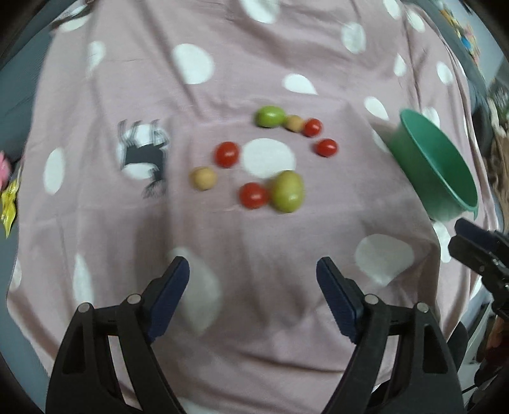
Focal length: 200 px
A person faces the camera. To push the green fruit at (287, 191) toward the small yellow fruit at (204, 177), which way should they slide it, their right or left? right
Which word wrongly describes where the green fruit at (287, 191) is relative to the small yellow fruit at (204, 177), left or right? left
